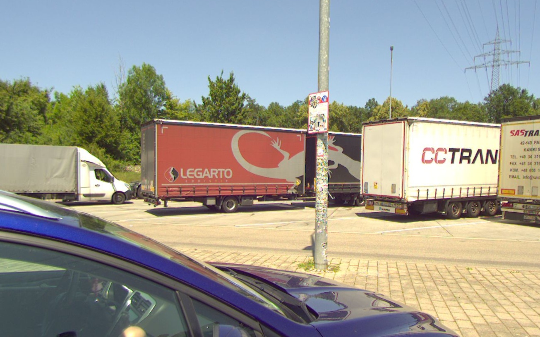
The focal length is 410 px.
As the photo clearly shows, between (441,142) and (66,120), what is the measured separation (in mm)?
34499

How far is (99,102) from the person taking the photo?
3754 cm

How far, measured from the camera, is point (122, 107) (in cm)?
4455

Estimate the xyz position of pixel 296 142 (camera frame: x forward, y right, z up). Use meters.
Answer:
(20.97, 1.37, 1.24)

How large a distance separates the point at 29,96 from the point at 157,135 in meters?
34.1

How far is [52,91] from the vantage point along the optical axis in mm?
44582

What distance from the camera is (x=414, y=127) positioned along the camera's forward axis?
1614 centimetres

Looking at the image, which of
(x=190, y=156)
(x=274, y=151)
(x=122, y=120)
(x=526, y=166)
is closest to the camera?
(x=526, y=166)

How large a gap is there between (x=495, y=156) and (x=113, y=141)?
3218 cm

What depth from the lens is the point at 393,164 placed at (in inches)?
640

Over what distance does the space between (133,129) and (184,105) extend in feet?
21.7

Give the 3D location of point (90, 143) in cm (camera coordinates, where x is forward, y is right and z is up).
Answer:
(3280, -1444, 191)

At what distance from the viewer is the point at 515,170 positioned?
15.8 meters

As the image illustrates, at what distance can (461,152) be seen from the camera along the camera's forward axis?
1765cm

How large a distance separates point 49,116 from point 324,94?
146ft

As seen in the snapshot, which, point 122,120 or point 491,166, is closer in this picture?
point 491,166

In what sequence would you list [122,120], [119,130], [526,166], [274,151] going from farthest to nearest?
[122,120]
[119,130]
[274,151]
[526,166]

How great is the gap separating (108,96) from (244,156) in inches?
1253

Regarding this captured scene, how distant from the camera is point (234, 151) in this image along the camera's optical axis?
756 inches

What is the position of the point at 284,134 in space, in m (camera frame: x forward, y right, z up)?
(20.63, 0.72, 1.62)

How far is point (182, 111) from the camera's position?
142 feet

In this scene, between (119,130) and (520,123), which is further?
(119,130)

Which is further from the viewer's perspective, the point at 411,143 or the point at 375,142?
the point at 375,142
